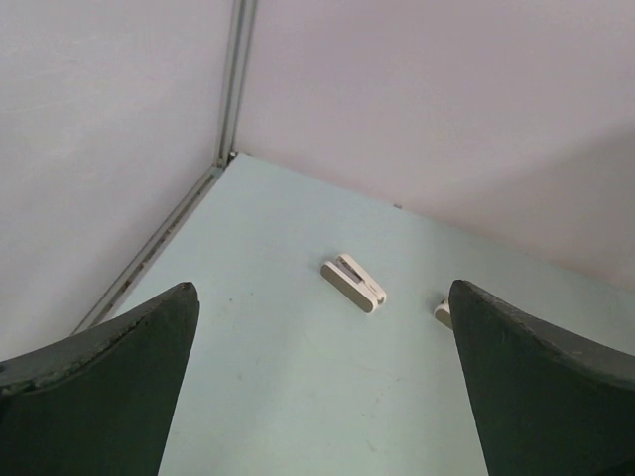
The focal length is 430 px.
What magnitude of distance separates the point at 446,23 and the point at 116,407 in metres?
0.720

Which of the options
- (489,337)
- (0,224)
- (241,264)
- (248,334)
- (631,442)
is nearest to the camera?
(631,442)

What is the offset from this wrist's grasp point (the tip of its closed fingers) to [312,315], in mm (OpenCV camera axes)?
(-9, 92, 453)

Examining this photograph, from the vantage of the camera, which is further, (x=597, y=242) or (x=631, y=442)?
(x=597, y=242)

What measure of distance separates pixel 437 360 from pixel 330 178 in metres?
0.420

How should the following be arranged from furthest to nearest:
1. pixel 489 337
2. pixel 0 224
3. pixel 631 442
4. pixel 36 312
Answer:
1. pixel 36 312
2. pixel 0 224
3. pixel 489 337
4. pixel 631 442

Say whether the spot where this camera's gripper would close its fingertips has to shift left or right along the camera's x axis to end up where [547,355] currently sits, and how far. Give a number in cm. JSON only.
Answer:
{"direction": "right", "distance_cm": 4.3}

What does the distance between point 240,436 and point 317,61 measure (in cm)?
59.3

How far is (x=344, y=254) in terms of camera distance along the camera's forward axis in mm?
718

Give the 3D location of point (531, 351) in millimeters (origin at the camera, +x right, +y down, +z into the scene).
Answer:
(45, 24, 88)

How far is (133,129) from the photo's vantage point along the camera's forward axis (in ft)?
1.690

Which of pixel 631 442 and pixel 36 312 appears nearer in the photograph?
pixel 631 442

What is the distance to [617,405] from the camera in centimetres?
6.2

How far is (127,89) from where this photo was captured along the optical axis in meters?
0.470

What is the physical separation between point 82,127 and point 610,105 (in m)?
0.761

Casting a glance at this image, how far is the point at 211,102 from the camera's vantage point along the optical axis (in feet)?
2.436

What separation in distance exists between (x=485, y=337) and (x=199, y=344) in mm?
465

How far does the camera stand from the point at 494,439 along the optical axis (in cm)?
10.9

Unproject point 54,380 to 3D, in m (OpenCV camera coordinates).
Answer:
(-0.044, 0.024, 0.072)

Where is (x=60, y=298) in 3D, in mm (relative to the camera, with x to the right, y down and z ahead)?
(-287, 68, 482)

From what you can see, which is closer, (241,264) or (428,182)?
(241,264)

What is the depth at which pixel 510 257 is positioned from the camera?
84.0 cm

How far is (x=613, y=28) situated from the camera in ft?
2.016

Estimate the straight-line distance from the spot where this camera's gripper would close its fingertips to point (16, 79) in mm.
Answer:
314

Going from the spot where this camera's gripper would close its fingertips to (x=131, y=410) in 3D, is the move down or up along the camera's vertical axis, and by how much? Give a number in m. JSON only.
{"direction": "down", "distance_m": 0.022}

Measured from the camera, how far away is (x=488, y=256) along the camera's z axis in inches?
32.45

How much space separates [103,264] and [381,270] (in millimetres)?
413
